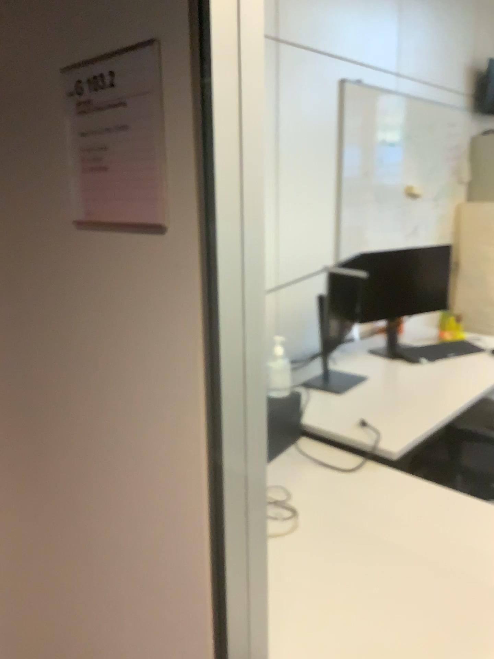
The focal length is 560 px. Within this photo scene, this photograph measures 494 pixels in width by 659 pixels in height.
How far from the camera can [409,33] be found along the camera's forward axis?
1.97 m

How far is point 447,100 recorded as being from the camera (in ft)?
6.19

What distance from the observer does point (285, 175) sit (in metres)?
2.39

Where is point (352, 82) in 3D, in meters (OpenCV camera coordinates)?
(0.41, -0.92, 2.15)

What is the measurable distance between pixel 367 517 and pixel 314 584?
30 cm

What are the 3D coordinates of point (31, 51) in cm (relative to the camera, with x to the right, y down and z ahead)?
(-32, -41, 84)

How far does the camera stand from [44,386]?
100cm

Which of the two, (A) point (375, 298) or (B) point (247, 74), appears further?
(A) point (375, 298)

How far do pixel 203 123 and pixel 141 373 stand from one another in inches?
13.9

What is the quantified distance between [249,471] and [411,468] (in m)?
1.46

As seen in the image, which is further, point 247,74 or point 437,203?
point 437,203

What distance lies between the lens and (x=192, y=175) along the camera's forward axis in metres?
0.65

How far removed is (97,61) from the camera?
0.73m

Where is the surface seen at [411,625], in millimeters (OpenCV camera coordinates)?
(316, 578, 1064)

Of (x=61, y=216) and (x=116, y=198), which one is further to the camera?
(x=61, y=216)

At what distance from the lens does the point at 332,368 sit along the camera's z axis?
2502 millimetres

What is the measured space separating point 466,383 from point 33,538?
1.63m

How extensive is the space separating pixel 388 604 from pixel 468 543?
0.97 feet

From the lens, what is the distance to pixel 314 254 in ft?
8.04

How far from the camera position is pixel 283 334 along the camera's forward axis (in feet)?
8.07

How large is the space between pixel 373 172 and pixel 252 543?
5.49 ft

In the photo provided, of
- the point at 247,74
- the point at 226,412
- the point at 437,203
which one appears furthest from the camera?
the point at 437,203

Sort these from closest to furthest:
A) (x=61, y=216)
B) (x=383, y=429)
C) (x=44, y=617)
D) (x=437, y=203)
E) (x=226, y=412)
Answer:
(x=226, y=412) < (x=61, y=216) < (x=44, y=617) < (x=383, y=429) < (x=437, y=203)
